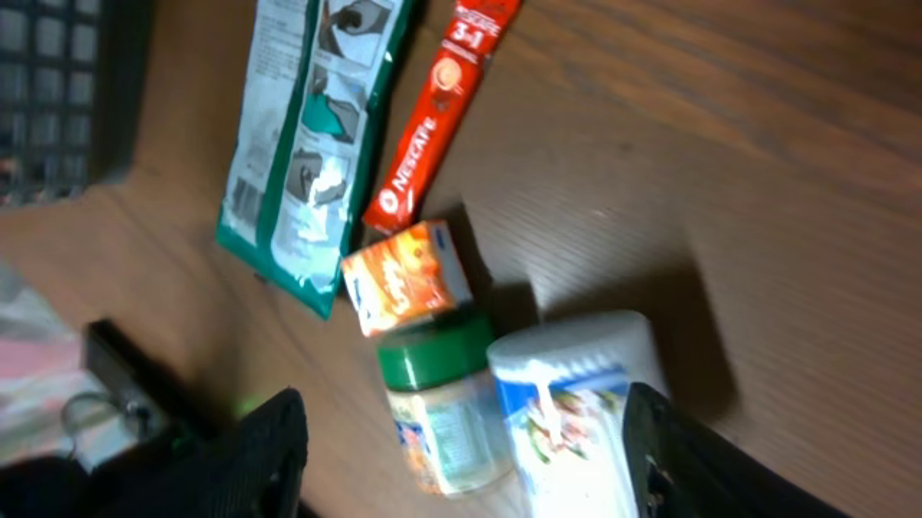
Centring the mint-green packet at (293, 199) horizontally in the photo means moving it to the right.
Relative to the barcode at (248, 196), the gripper is on the right.
